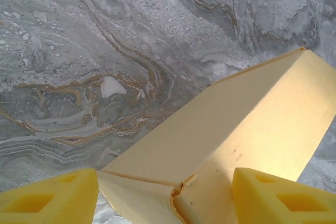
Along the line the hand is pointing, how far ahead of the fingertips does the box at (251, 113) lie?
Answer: 0.03 meters
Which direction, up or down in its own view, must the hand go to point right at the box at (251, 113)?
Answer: up
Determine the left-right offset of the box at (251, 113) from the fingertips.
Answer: right 0.04 meters
